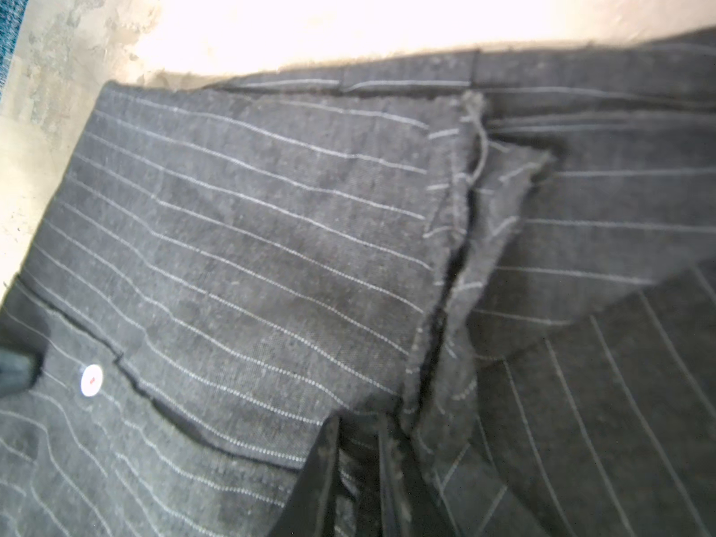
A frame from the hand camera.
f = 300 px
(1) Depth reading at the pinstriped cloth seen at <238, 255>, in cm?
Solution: about 11 centimetres
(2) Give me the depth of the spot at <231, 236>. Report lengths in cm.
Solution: about 12 centimetres
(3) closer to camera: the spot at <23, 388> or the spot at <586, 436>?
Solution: the spot at <586, 436>
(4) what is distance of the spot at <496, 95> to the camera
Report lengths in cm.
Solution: about 9 centimetres
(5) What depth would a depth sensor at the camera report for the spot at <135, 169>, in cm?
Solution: about 15 centimetres
